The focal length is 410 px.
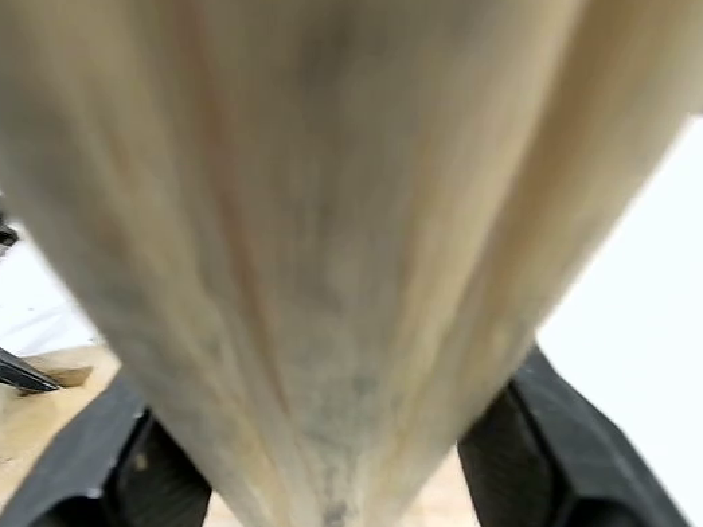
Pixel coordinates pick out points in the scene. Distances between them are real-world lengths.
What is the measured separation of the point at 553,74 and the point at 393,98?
0.014 meters

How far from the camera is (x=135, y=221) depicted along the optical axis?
0.133 feet

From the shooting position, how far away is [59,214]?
0.040 metres

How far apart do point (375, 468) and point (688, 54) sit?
66mm

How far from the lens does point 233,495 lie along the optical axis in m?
0.068

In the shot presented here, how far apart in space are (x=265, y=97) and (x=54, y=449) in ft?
0.190

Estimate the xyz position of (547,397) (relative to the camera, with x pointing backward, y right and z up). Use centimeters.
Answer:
(-6.1, 3.0, -2.0)

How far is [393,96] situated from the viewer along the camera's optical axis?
3.6 cm

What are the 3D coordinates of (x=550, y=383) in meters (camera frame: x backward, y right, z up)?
(-0.063, 0.031, -0.019)

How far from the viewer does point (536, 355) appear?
0.067 metres

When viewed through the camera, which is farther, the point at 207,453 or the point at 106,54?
the point at 207,453

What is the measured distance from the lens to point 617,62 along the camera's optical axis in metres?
0.036

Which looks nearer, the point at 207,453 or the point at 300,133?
the point at 300,133

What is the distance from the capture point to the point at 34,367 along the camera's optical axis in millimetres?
231

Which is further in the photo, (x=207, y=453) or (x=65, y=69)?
(x=207, y=453)

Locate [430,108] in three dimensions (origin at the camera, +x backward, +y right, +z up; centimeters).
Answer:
(-3.7, 0.7, 1.4)

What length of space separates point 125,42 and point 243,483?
6.2cm

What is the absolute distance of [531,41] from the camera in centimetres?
3.5

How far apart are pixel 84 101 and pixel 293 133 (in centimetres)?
1.8

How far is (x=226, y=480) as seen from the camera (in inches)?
2.55
